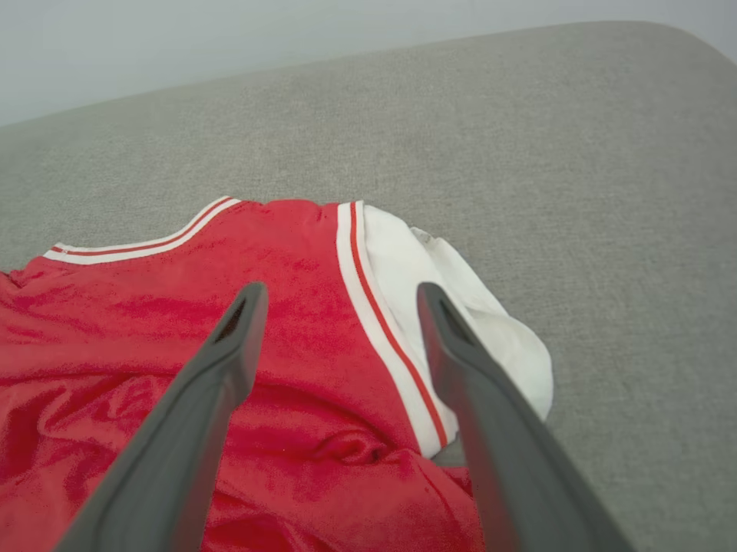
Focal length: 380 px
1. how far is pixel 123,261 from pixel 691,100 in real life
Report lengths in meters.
0.430
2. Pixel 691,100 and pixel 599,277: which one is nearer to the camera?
pixel 599,277
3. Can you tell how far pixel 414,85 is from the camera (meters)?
0.336
